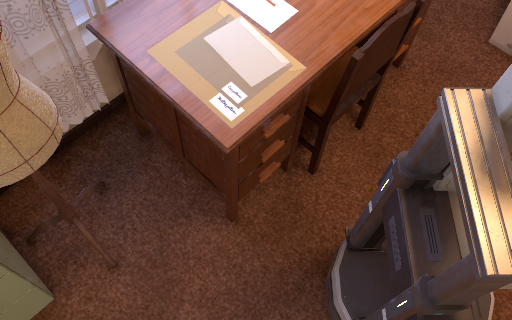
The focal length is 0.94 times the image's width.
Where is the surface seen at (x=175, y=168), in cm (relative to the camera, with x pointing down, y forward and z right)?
(4.1, 232.0, -38.7)

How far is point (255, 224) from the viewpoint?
2.205 metres

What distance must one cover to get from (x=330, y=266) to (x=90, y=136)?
1311mm

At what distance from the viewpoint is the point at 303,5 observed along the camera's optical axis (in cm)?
179.5

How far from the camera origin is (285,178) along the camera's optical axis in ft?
7.604

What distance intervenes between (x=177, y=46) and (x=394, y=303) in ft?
3.574

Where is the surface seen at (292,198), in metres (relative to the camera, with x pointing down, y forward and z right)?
(0.181, 2.271, 0.172)

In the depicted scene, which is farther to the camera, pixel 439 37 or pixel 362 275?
pixel 439 37

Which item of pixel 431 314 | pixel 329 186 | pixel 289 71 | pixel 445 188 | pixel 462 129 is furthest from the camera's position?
pixel 329 186

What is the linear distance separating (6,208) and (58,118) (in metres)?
0.982

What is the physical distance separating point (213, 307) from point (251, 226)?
393 millimetres

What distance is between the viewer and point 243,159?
174.5cm

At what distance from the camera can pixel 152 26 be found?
5.644 ft

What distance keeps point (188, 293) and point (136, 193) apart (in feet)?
1.745

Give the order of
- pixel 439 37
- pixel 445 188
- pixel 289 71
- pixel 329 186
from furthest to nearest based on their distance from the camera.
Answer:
pixel 439 37 → pixel 329 186 → pixel 289 71 → pixel 445 188

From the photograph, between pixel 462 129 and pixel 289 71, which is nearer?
pixel 462 129

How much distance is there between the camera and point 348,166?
236.1cm

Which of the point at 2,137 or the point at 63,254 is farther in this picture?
the point at 63,254

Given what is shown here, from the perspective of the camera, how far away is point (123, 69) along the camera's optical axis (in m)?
1.918

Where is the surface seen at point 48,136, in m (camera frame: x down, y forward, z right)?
(-0.068, 1.401, -0.603)

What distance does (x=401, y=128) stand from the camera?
2.474m

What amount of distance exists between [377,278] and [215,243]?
719 mm

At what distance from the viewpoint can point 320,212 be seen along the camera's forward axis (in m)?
2.244
